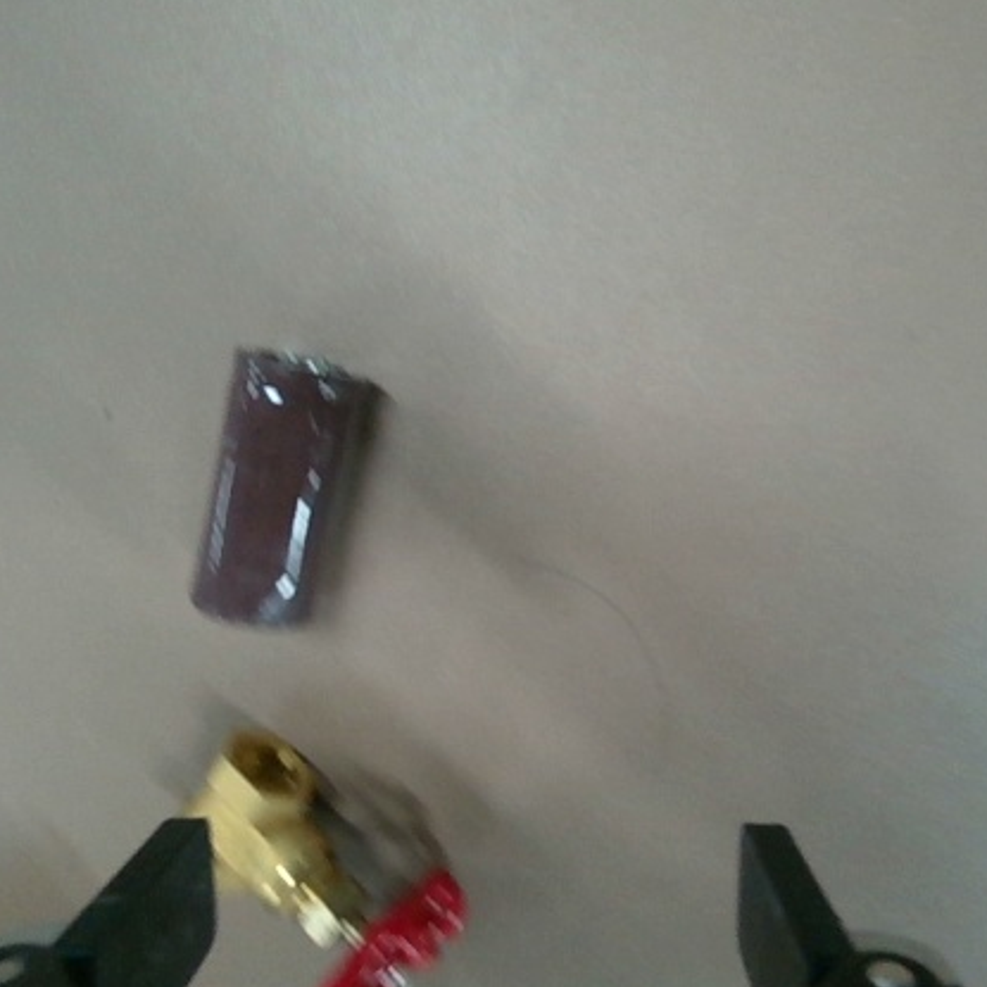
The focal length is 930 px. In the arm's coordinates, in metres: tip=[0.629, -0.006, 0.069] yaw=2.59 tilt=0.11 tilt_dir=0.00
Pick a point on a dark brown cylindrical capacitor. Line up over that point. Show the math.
Dark brown cylindrical capacitor: at (296, 410)
Going straight down, the gripper lands at: (520, 725)
Gap right in the picture ~ -0.046 m
Gap up in the picture ~ 0.082 m
Picture right, in the arm's axes = (cos(yaw), sin(yaw)) = (cos(2.59), sin(2.59)) = (-0.852, 0.524)
Picture up, in the arm's axes = (-sin(yaw), cos(yaw)) = (-0.524, -0.852)
Move = gap right * picture right + gap up * picture up = -0.046 * (-0.852, 0.524) + 0.082 * (-0.524, -0.852) = (-0.004, -0.094) m
Goal = tip + move = (0.629, -0.006) + (-0.004, -0.094) = (0.625, -0.100) m
Distance to move = sqrt((-0.004)**2 + (-0.094)**2) = 0.094 m
Already lined up (within 0.02 m)? 0.094 >= 0.02, so no
